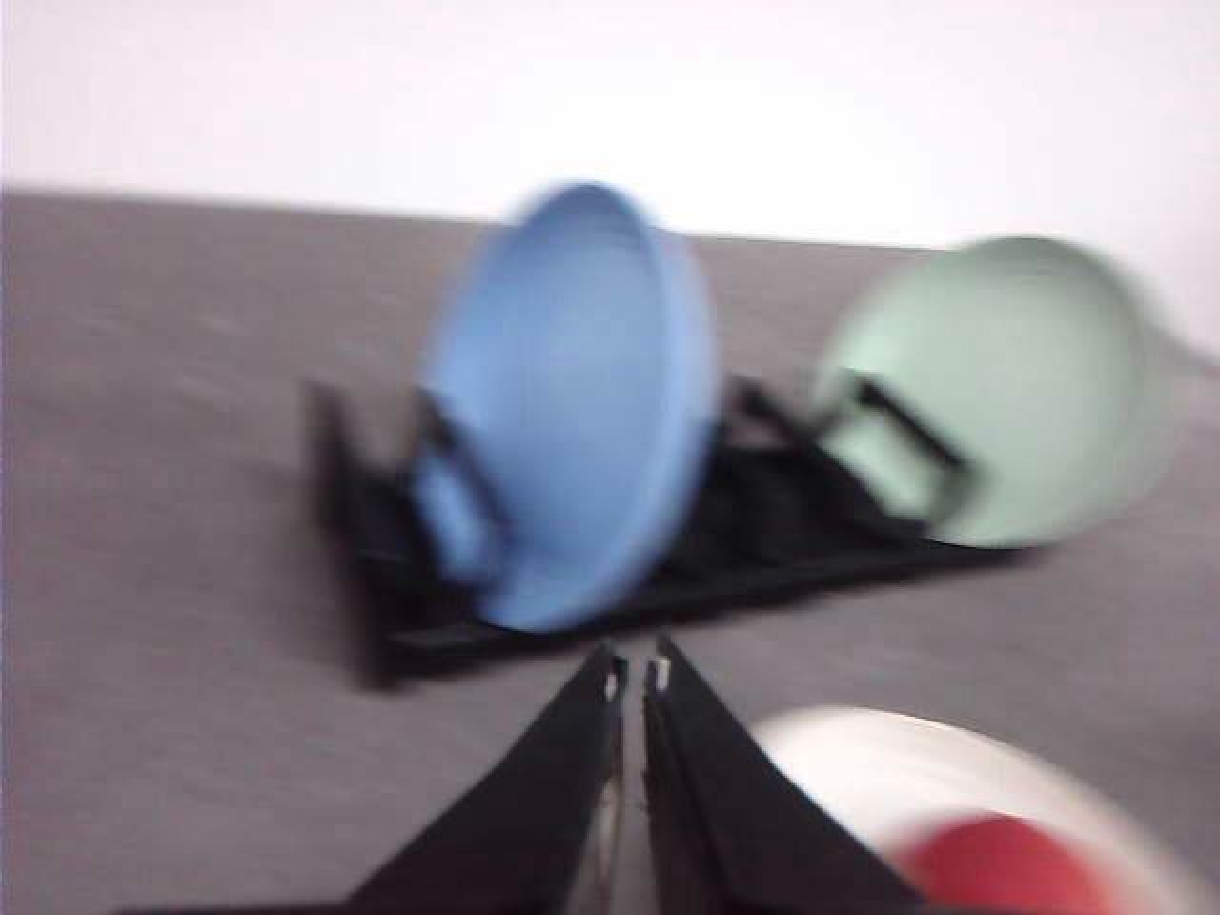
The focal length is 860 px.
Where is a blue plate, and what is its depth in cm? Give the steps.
Pixel: (569, 372)
Endpoints: (544, 630), (591, 184)
Apparent size = √((591 − 544)² + (630 − 184)²) = 448 px
Physical size ≈ 20.1 cm
Distance = focal length × physical size ÷ apparent size = 860 × 20.1 ÷ 448 = 38.6 cm
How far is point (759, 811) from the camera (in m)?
0.08
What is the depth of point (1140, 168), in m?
1.08
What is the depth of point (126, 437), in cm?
46.0
